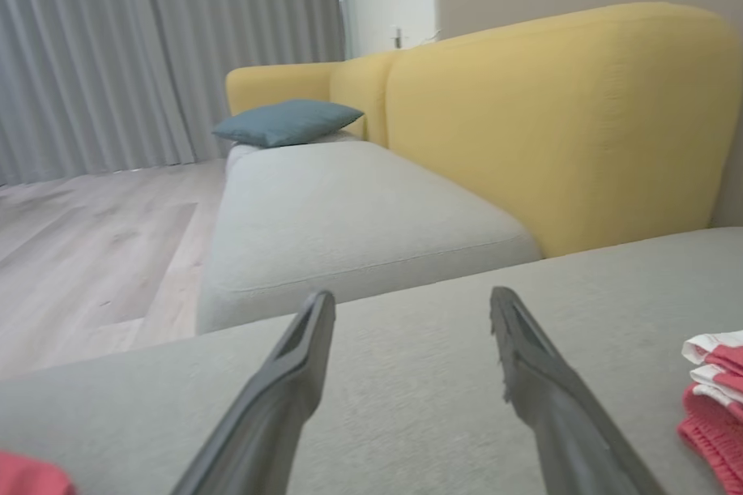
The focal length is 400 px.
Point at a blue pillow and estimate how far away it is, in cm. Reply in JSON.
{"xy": [289, 122], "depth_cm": 155.7}
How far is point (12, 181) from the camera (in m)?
2.942
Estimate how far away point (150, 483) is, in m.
0.230
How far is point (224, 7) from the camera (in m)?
3.006
